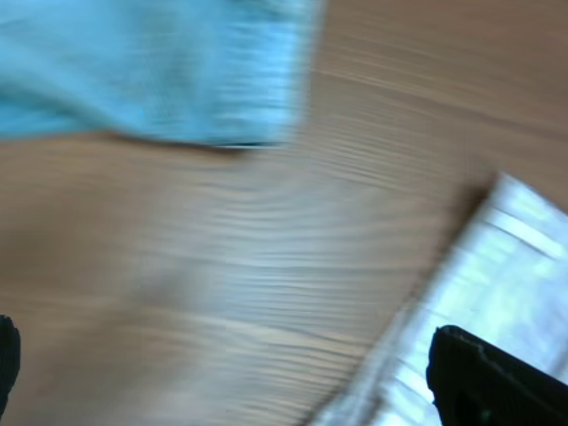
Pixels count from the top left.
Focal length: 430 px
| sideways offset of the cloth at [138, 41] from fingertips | 2.5 in to the left. |
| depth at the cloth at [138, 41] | 12.1 in. |
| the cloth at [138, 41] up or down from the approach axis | Up. |
